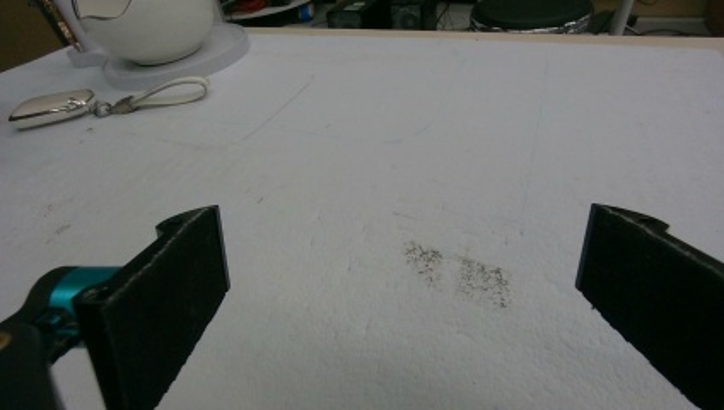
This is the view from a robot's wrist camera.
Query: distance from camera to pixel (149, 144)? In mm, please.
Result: 299 millimeters
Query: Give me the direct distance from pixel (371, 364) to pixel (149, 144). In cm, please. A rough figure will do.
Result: 26 centimeters
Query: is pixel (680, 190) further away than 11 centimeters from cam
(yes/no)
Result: yes
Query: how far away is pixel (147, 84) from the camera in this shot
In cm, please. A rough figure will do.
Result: 38 centimeters
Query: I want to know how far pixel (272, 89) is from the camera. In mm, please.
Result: 348 millimeters
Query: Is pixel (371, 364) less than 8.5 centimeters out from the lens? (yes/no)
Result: no
